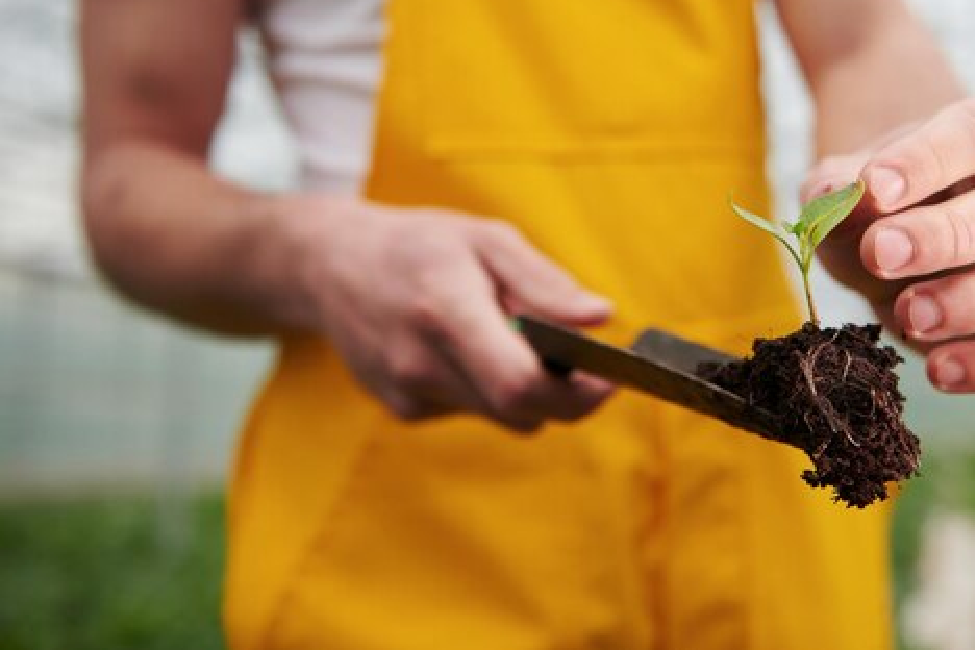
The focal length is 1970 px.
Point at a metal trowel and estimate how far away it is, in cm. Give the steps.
Location: (651, 369)
Edges: (517, 321), (778, 419)
Apparent size = sqrt((778 - 517)**2 + (419 - 321)**2) = 279 px
Actual size ~ 9.8 cm
Depth = focal length * actual size / apparent size = 1970 * 9.8 / 279 = 69.2 cm
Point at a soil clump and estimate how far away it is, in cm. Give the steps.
Location: (832, 405)
Edges: (759, 338), (909, 476)
Apparent size = sqrt((909 - 759)**2 + (476 - 338)**2) = 204 px
Actual size ~ 6.3 cm
Depth = focal length * actual size / apparent size = 1970 * 6.3 / 204 = 60.8 cm
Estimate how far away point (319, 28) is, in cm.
90.3
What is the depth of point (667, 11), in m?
0.906
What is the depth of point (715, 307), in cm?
87.6
